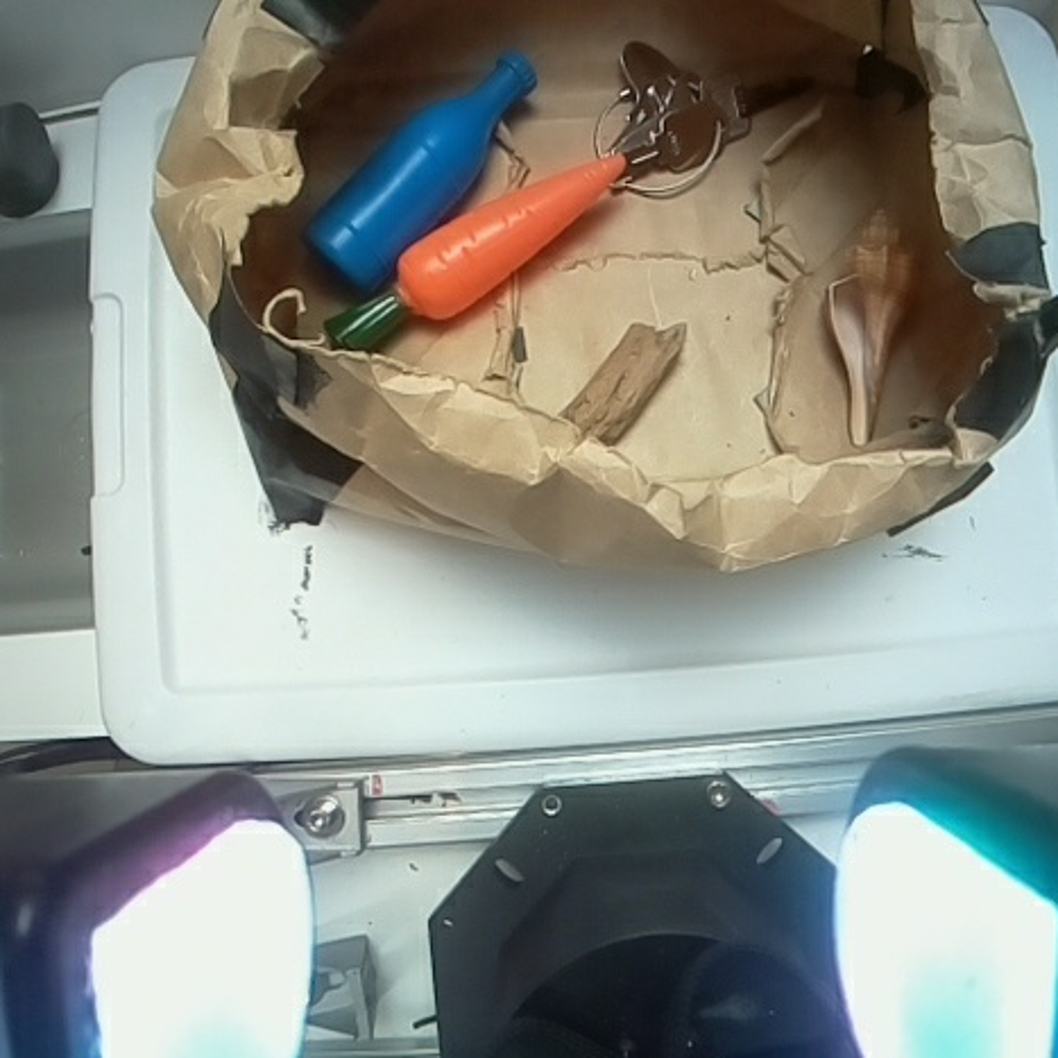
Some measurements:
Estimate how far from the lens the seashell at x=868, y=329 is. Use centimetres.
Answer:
approximately 28.5 centimetres
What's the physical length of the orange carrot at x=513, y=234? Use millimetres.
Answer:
approximately 100 millimetres
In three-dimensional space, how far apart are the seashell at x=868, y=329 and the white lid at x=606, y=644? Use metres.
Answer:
approximately 0.160 metres
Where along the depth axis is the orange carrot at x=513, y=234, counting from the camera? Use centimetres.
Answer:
approximately 27.6 centimetres
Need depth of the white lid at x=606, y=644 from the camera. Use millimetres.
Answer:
approximately 296 millimetres
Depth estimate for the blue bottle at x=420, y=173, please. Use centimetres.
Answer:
approximately 27.3 centimetres
